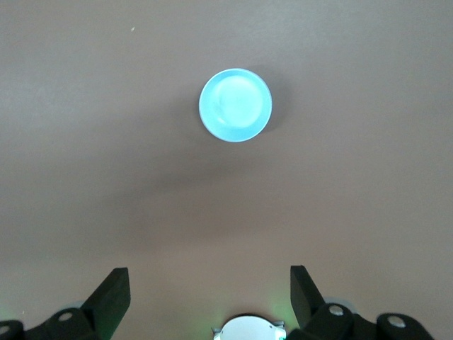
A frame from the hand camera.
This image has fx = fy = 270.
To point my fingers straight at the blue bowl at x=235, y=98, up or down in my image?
up

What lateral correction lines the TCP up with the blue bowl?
right by 1.0 inches

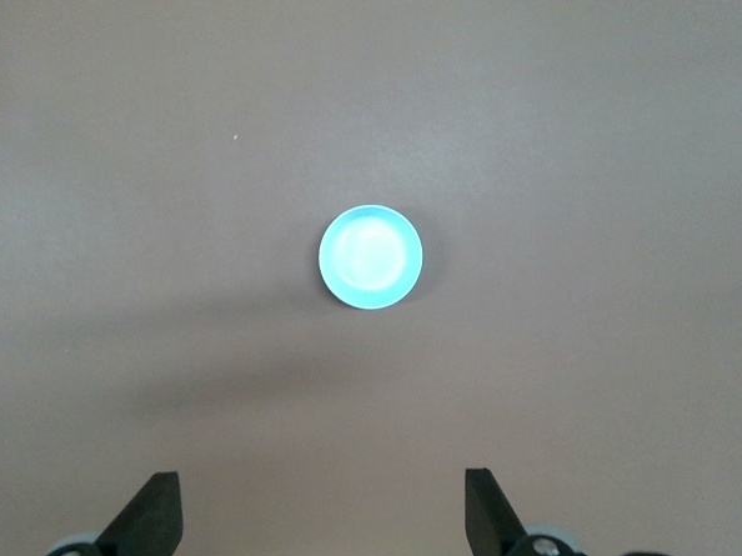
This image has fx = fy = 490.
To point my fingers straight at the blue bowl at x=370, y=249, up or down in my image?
up

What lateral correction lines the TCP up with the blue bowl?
right by 1.3 inches

